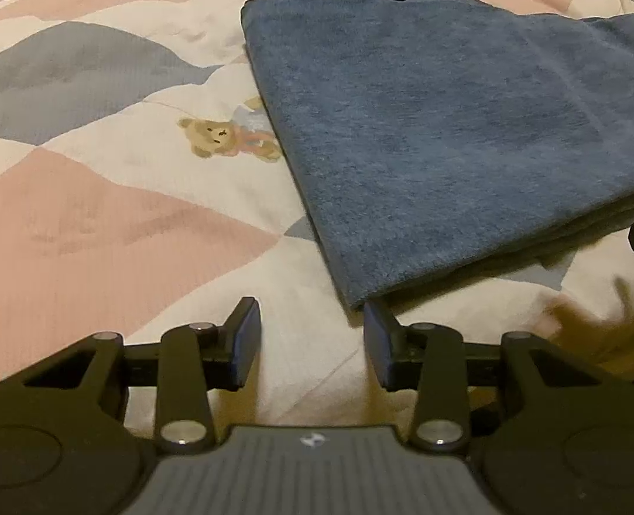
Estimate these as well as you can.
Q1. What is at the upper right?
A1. A folded piece of blue fabric

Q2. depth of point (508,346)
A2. about 0.090 metres

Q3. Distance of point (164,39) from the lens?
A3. about 0.261 metres

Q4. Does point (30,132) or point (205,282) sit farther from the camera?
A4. point (30,132)

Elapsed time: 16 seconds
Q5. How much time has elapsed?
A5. 16 seconds have elapsed.

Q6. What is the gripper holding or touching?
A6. Its right finger is at the corner of the blue fabric, but the jaws are open and nothing is clearly gripped.

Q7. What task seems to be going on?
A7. The gripper seems to be handling or folding a blue cloth item on a bed.

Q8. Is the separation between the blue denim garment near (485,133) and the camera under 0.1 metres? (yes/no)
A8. no

